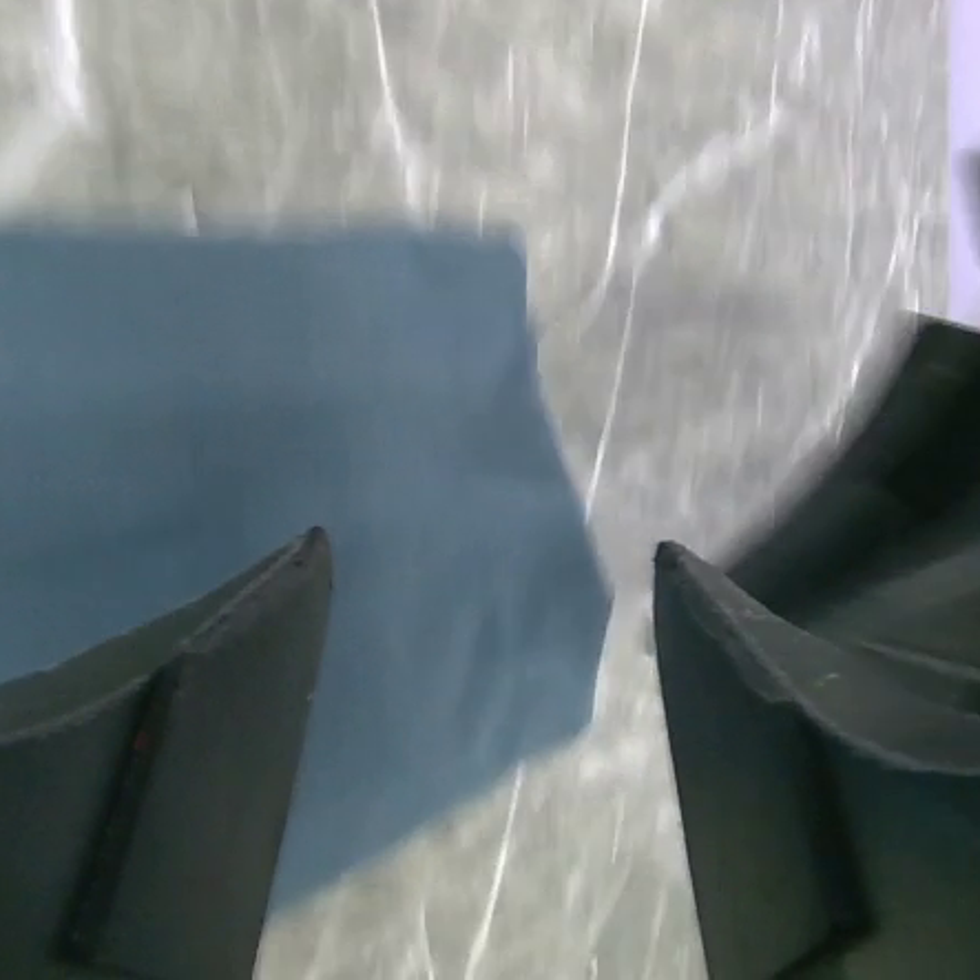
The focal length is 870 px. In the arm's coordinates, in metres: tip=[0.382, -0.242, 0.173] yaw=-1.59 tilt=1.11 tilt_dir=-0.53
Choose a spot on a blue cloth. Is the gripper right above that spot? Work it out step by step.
Blue cloth: at (80, 428)
Going straight down, the gripper lands at: (141, 513)
Offset right in the picture: about -0.018 m
Offset up in the picture: about 0.026 m
Picture right, in the arm's axes = (cos(yaw), sin(yaw)) = (cos(-1.59), sin(-1.59)) = (-0.019, -1.000)
Picture up, in the arm's axes = (-sin(yaw), cos(yaw)) = (1.000, -0.019)
Move = offset right * picture right + offset up * picture up = -0.018 * (-0.019, -1.000) + 0.026 * (1.000, -0.019) = (0.026, 0.018) m
Goal = tip + move = (0.382, -0.242) + (0.026, 0.018) = (0.408, -0.224) m
Distance to move = sqrt(0.026^2 + 0.018^2) = 0.032 m
Lined up (within 0.02 m)? 0.032 >= 0.02, so no
